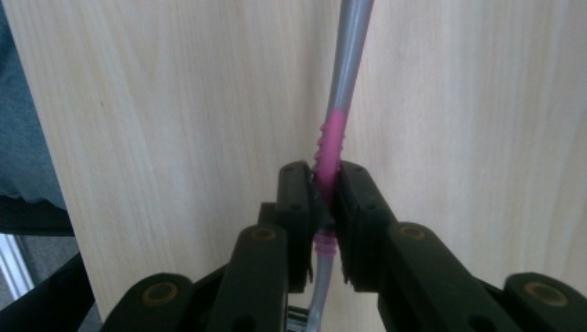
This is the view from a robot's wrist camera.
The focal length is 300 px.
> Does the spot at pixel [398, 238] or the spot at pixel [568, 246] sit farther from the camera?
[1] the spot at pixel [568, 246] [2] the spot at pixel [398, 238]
1
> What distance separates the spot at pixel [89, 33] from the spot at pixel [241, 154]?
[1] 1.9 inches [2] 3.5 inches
2
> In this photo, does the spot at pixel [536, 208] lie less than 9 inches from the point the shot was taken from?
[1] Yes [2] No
1
